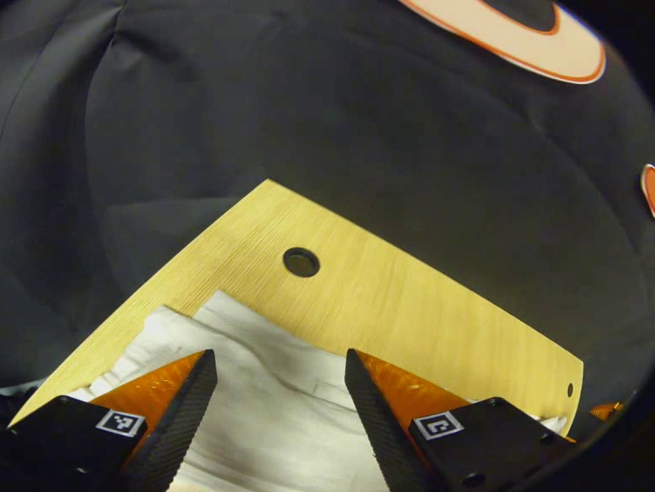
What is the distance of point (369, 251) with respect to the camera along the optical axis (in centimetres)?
47.5

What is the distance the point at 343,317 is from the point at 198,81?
0.44 metres

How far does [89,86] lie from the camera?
0.728 ft

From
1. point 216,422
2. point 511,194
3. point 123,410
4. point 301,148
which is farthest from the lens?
point 301,148

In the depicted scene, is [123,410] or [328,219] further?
[328,219]

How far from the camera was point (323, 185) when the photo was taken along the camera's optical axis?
1.428 feet

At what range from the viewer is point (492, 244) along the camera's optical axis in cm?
37.2

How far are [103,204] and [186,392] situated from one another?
0.52m

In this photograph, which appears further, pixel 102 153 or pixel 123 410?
pixel 102 153

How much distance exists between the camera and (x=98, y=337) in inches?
8.10

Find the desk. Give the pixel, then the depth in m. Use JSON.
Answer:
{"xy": [384, 305], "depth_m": 0.400}

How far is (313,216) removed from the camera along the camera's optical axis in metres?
0.49

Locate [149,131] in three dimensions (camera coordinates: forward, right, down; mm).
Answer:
(337, -284, -219)

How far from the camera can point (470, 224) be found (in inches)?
14.36

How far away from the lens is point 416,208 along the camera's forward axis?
39.0 centimetres

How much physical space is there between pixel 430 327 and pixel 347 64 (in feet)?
1.44

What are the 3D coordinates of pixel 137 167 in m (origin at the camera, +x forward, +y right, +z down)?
(0.377, -0.332, -0.162)

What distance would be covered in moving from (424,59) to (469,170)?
0.16 metres
